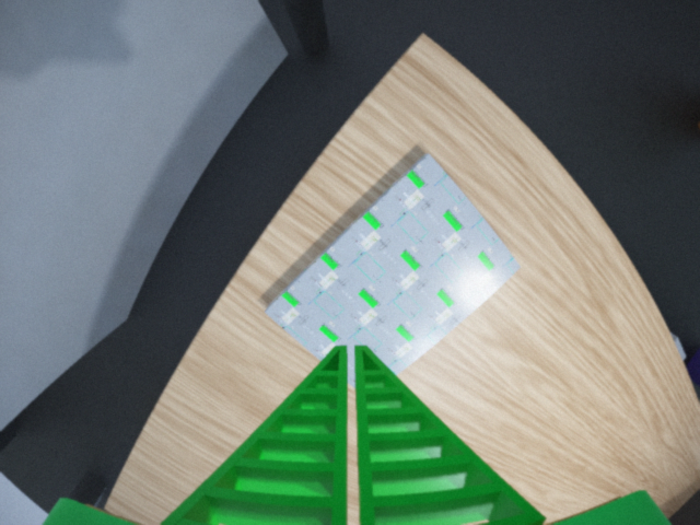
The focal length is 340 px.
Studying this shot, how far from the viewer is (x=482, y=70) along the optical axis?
961mm

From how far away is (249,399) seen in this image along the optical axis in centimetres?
43.4

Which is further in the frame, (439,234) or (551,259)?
(551,259)

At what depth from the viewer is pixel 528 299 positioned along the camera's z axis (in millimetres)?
394

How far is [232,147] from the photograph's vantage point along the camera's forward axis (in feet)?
3.390

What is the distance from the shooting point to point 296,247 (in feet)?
1.227

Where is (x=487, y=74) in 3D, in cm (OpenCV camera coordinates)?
(46.1, -63.0, 96.5)

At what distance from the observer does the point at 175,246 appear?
1.125 m

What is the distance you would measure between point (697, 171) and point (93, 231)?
2.372 meters

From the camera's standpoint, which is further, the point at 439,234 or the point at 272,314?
the point at 272,314

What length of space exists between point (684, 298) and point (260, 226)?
84.01 inches

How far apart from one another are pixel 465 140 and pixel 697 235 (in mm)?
1852

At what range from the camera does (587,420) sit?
0.464m

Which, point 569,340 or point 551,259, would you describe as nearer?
point 551,259

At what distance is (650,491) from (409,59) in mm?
1308

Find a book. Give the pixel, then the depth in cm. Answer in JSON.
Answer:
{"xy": [397, 273], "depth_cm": 36.4}

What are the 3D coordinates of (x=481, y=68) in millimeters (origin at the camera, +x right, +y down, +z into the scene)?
(442, -651, 959)

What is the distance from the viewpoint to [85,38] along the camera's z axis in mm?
276
